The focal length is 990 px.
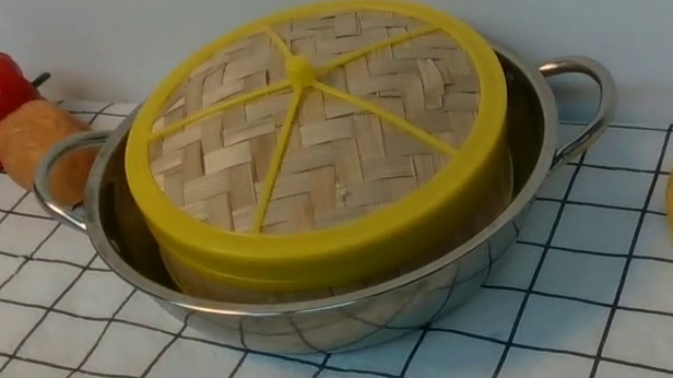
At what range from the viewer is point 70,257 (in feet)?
2.17

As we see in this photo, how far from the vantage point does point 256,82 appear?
1.891 feet

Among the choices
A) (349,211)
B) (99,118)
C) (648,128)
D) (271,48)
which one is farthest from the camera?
(99,118)

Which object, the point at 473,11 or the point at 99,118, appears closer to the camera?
the point at 473,11

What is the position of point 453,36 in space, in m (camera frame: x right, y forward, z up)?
(0.069, 0.589, 0.088)

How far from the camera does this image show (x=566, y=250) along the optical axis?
0.57m

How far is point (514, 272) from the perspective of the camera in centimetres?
56.8

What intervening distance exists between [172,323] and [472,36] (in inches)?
9.70

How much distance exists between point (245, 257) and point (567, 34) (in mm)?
274

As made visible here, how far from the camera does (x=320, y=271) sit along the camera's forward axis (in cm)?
49.6

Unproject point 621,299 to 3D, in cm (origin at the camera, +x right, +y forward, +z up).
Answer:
(15.5, 53.5, -6.0)

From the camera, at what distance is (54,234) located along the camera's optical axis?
68.7 cm

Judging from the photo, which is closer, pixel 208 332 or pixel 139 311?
pixel 208 332

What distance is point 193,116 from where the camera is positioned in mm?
578

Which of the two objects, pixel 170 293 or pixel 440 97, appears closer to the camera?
pixel 170 293

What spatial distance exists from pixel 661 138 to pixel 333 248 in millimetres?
264

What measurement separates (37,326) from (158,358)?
3.71 inches

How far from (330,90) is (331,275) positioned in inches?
4.39

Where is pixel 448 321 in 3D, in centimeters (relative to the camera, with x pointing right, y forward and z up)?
(6.3, 54.7, -7.4)

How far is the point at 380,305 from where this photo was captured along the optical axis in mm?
489

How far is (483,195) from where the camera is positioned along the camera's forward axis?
0.52m

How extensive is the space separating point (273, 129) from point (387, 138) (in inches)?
2.51

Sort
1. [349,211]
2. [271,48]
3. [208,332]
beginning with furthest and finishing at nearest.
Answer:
[271,48], [208,332], [349,211]
